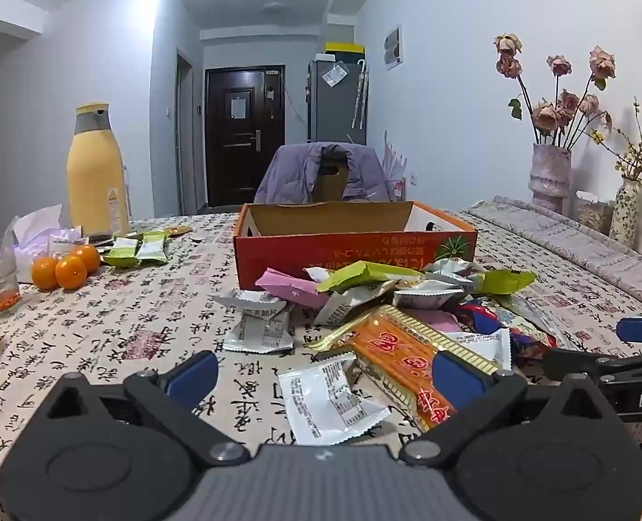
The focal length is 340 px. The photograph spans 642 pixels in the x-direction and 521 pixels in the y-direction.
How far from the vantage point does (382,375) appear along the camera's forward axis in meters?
0.237

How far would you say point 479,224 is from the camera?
78.5cm

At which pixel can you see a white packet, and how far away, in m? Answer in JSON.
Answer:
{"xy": [328, 402], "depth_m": 0.209}

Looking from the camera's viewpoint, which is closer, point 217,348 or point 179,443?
point 179,443

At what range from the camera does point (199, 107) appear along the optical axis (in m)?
4.178

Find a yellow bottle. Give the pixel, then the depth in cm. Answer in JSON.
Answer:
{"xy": [96, 173], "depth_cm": 56.9}

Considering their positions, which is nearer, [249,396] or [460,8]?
[249,396]

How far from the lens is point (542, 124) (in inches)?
25.96

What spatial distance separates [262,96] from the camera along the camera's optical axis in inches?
175.83

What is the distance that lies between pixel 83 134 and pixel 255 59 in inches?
177.75

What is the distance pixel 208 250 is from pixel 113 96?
2719 millimetres

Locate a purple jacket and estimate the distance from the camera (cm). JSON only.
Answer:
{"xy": [292, 175], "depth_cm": 138.5}

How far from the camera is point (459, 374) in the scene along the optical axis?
103 millimetres

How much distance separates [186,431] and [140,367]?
0.786ft

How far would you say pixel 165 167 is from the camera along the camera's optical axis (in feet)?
9.821

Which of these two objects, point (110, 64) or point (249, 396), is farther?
point (110, 64)

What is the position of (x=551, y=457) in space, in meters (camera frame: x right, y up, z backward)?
(0.044, -0.037, -0.044)

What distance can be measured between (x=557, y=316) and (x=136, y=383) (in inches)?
16.99

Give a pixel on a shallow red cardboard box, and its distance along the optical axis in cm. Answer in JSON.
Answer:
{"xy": [355, 245], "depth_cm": 40.9}

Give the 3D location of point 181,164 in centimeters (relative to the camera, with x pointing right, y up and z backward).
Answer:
(-162.4, 113.3, -359.5)

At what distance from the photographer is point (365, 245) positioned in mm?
411

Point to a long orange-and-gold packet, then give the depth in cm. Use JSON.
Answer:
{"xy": [400, 354], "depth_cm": 24.6}
